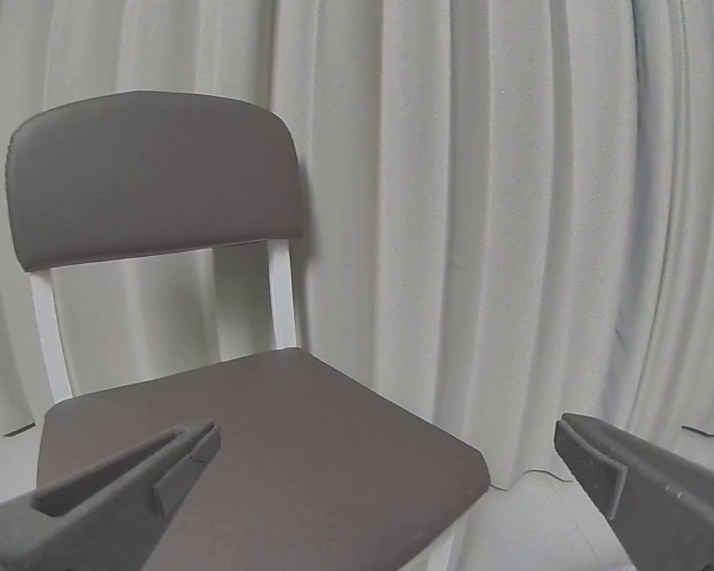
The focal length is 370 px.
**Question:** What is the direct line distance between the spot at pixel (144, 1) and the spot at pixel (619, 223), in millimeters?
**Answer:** Somewhere around 1021 mm.

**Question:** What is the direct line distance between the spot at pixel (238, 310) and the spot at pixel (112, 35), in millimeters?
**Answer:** Somewhere around 623 mm.

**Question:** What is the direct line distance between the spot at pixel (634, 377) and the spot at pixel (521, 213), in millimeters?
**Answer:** Somewhere around 453 mm.

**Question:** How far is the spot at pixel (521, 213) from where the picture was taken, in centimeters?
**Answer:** Estimated at 63.4 cm.

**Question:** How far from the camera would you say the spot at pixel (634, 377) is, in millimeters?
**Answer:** It's 663 mm away.

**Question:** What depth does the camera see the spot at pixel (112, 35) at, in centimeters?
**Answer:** Approximately 55.8 cm.

